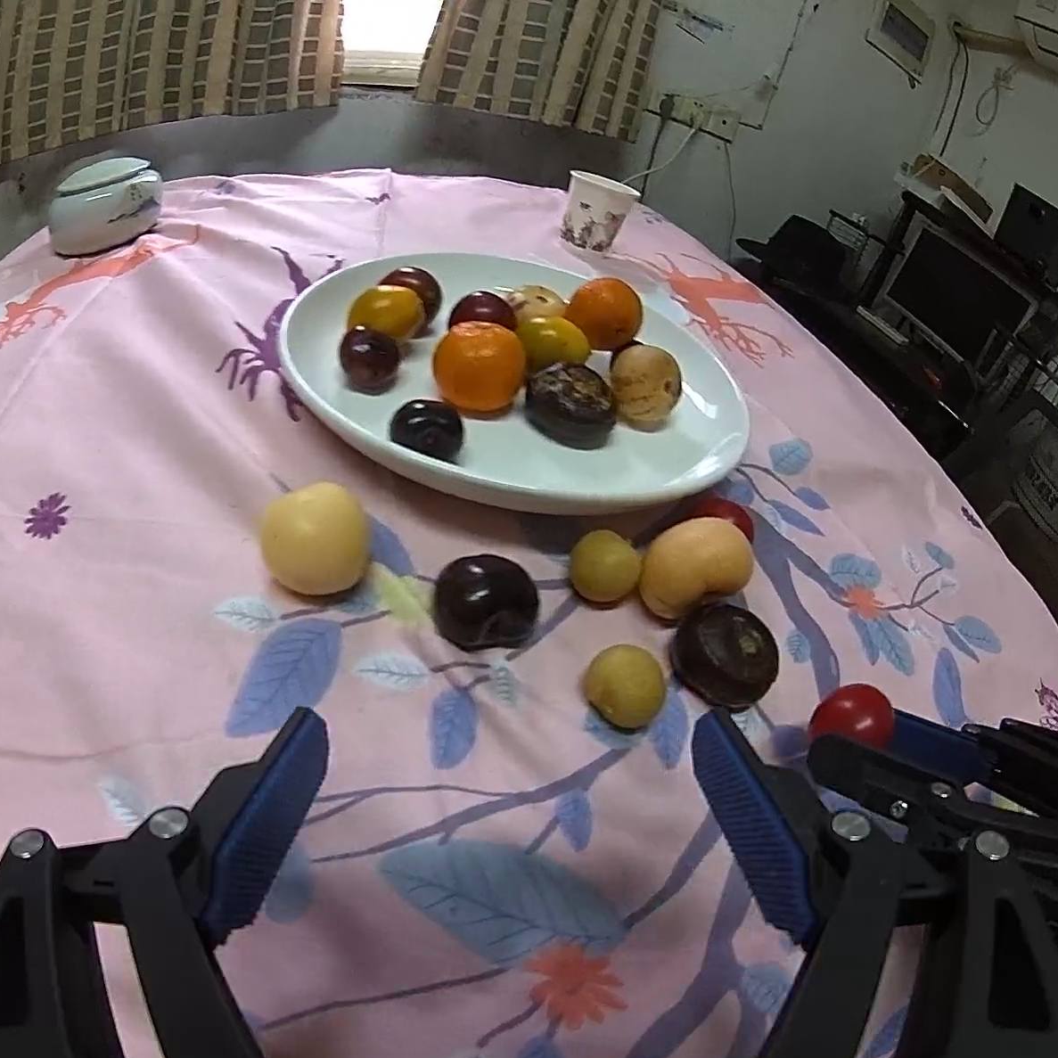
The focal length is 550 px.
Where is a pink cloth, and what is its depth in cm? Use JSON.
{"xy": [40, 625], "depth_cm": 14.7}
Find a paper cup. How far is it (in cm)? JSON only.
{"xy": [599, 202], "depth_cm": 43.8}
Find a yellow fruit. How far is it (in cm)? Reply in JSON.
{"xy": [624, 682], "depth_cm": 16.7}
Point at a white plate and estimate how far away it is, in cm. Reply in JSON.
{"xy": [312, 332], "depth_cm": 25.8}
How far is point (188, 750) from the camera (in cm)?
13.9
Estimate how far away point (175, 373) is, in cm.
24.8
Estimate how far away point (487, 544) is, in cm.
21.8
